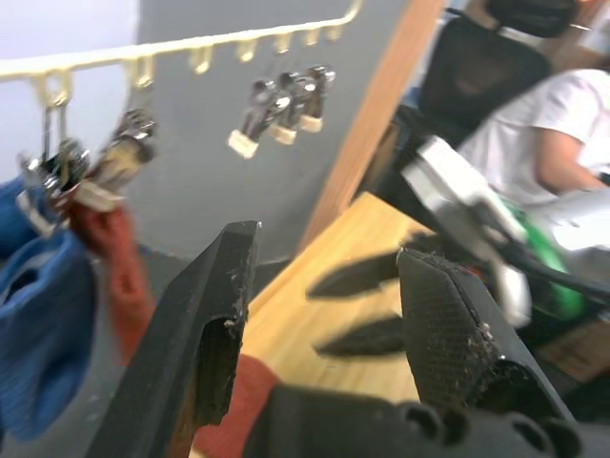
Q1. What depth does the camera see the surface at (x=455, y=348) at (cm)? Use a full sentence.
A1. Relative to the camera, the surface at (x=455, y=348) sits at a depth of 7.2 centimetres.

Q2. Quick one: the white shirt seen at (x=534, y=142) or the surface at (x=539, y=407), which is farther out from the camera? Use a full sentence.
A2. Of the surface at (x=539, y=407) and the white shirt seen at (x=534, y=142), the camera is farther from the white shirt seen at (x=534, y=142).

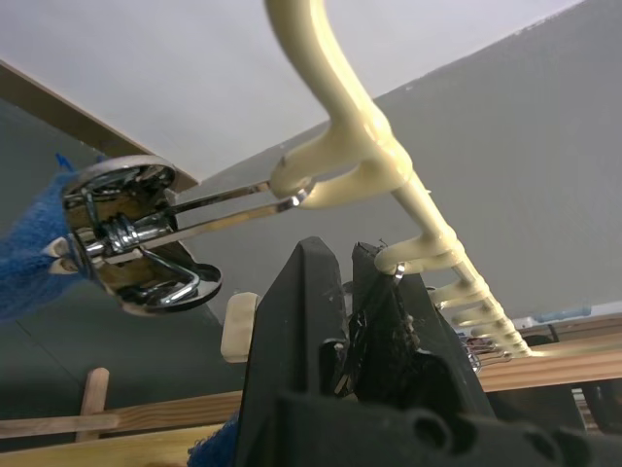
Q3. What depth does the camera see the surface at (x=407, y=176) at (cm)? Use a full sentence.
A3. Relative to the camera, the surface at (x=407, y=176) sits at a depth of 7.0 centimetres.

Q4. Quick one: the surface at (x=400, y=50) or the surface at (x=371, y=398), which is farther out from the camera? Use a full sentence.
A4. Of the surface at (x=371, y=398) and the surface at (x=400, y=50), the camera is farther from the surface at (x=400, y=50).

